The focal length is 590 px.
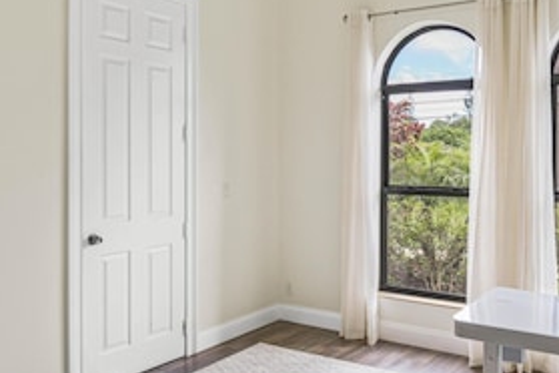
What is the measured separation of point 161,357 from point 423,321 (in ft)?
6.26

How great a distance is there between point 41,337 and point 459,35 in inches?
135

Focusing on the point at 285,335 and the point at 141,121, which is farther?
the point at 285,335

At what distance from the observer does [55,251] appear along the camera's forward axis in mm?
3547

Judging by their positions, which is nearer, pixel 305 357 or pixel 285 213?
pixel 305 357

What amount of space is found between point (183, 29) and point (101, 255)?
65.2 inches

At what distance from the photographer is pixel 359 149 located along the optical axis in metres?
4.45

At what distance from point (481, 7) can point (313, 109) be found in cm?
161

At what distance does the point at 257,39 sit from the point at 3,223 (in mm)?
2486

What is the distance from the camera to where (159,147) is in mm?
4101

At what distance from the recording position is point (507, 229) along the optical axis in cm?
380

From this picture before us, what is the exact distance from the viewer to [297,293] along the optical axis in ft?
16.7

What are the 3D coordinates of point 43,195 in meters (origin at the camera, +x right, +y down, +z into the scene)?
(-1.32, 0.04, 3.47)

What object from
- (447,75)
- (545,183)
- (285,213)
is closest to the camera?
(545,183)

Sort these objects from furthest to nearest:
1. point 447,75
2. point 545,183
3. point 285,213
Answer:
1. point 285,213
2. point 447,75
3. point 545,183

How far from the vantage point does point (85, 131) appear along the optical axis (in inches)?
143

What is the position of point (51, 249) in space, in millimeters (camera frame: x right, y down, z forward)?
(-1287, 351, 3528)

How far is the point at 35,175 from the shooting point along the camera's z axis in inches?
135

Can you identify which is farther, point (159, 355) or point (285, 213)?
point (285, 213)

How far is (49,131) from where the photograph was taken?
348 cm

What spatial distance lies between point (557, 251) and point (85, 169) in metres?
3.11

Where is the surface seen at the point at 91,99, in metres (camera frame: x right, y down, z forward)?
(-1.12, -0.54, 3.67)

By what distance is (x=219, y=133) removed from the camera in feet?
15.0
